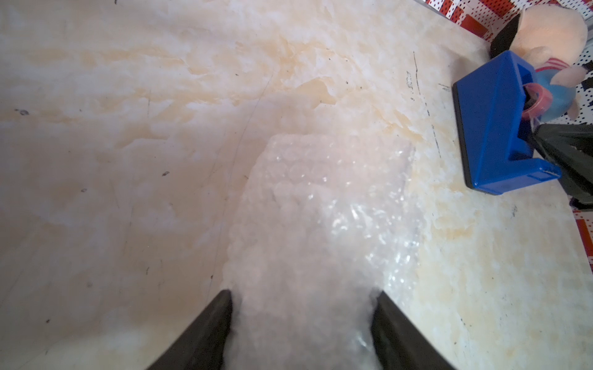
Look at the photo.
Tell me if the spot at pixel (233, 326) is nearer to the camera than 200 millimetres. Reply YES or NO. YES
Is the spot at pixel (177, 203) farther from the camera than the spot at pixel (470, 281)? Reply YES or NO. NO
Which has the lower depth value, the spot at pixel (73, 194) or the spot at pixel (528, 234)? spot at pixel (73, 194)
How much distance separates the camera from the spot at pixel (134, 234) (millimetres)? No need to be exact. Digits only. 119
Depth of the spot at pixel (395, 323) from the viewer (millimetres)? No need to be exact. Digits only. 72
